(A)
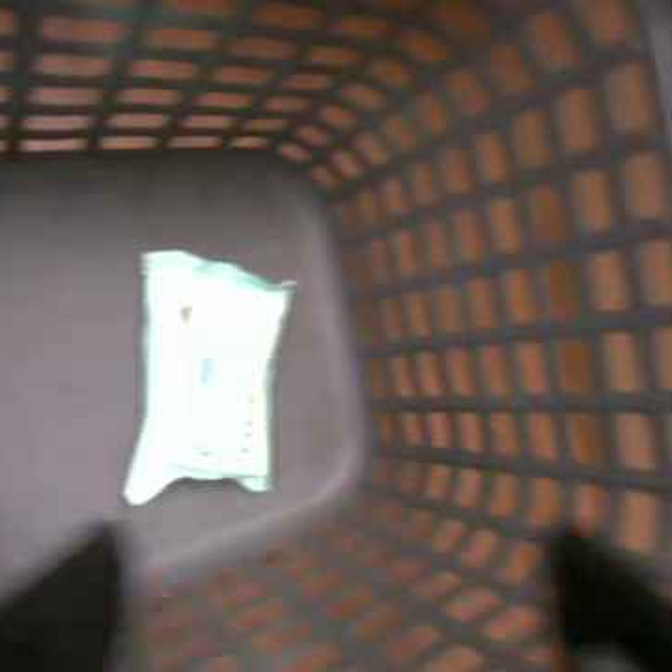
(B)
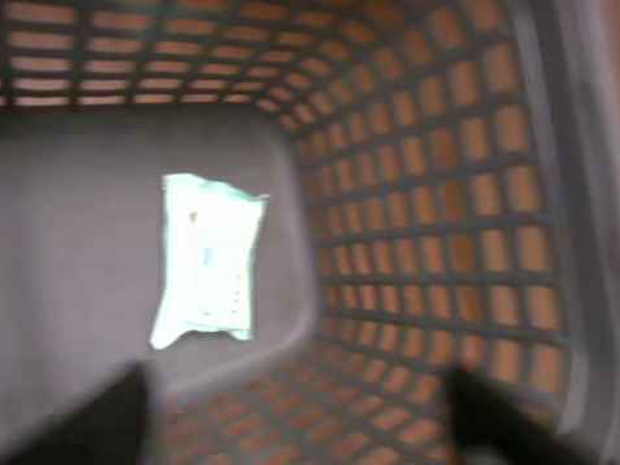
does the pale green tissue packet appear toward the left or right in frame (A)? left
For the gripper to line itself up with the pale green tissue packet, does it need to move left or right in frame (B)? left
